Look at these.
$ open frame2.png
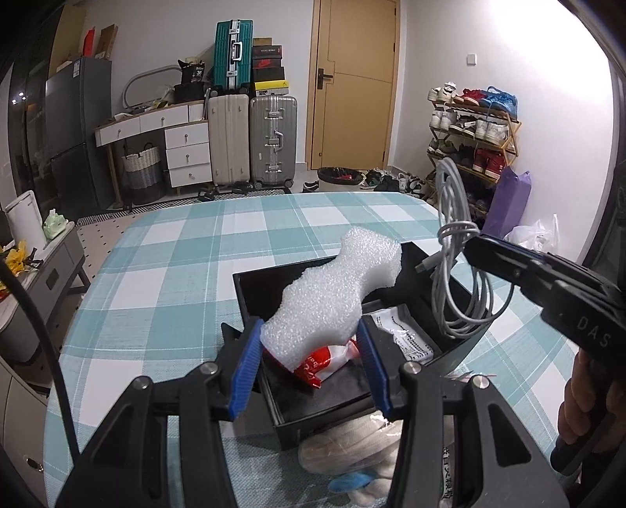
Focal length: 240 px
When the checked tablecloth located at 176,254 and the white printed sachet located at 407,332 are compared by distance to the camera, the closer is the white printed sachet.
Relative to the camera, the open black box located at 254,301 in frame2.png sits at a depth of 0.192 metres.
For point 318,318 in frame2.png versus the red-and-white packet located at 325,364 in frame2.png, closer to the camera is point 318,318 in frame2.png.
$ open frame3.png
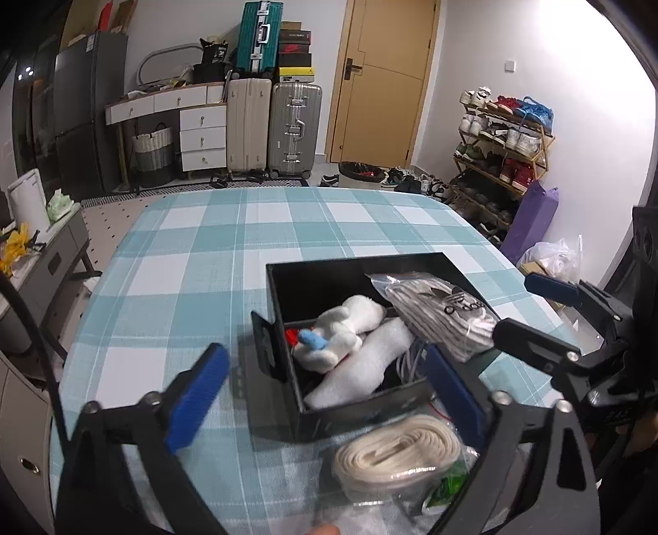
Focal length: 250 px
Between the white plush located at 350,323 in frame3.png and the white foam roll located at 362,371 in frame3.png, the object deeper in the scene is the white plush.
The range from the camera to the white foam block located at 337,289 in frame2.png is 0.120 metres.
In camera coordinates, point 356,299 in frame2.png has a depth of 0.117 metres.
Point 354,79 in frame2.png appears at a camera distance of 1.851 metres.
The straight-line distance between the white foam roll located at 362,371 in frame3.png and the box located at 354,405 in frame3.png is 0.038 metres.
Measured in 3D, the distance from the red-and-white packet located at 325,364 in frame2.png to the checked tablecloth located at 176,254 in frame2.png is 0.270 metres.
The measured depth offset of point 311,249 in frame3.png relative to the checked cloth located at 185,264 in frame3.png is 0.060 metres.
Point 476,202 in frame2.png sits 1.233 metres from the camera.
